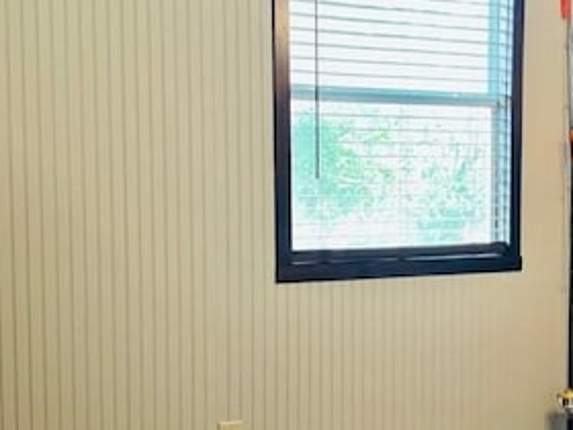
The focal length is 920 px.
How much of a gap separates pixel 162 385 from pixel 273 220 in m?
0.63

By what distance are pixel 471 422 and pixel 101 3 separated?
1.93 meters

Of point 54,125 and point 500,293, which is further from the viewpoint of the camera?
point 500,293

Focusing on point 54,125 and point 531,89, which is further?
point 531,89

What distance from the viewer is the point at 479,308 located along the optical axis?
3.34 metres

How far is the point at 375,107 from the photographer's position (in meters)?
3.19

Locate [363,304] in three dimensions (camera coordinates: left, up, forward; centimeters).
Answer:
(-27, -31, 317)

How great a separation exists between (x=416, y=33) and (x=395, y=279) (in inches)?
34.3

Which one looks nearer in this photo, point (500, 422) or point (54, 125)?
point (54, 125)

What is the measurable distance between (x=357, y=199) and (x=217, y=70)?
642 mm

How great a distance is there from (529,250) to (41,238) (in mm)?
1735

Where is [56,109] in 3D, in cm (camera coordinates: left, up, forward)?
(66, 31, 281)

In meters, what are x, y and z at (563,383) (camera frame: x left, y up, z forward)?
(-1.08, -0.66, 3.48)

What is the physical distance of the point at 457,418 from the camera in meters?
3.32

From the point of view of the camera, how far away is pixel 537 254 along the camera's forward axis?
3.42 m

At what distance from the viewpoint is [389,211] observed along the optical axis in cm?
322

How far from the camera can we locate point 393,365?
3215mm

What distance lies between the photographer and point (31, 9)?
9.11ft

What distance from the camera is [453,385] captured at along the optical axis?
10.9ft

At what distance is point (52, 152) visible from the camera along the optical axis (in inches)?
111

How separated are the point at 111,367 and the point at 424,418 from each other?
113 centimetres
